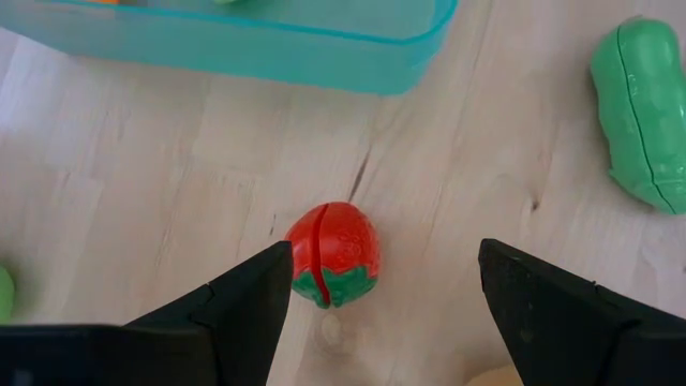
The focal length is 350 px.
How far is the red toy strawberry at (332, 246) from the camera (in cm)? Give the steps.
Real size ≈ 4.2 cm
Edge pixels: (327, 204), (340, 305)
Size in the image = sqrt((340 - 327)^2 + (305 - 204)^2) = 102 px
Depth = focal length * real size / size in the image = 350 * 4.2 / 102 = 14.4 cm
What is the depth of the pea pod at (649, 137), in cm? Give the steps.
Real size ≈ 8.5 cm
Edge pixels: (629, 20), (662, 211)
Size in the image = sqrt((662 - 629)^2 + (211 - 20)^2) = 194 px
Depth = focal length * real size / size in the image = 350 * 8.5 / 194 = 15.3 cm
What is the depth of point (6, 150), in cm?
20.8
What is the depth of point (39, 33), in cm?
18.7
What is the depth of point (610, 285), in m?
0.158
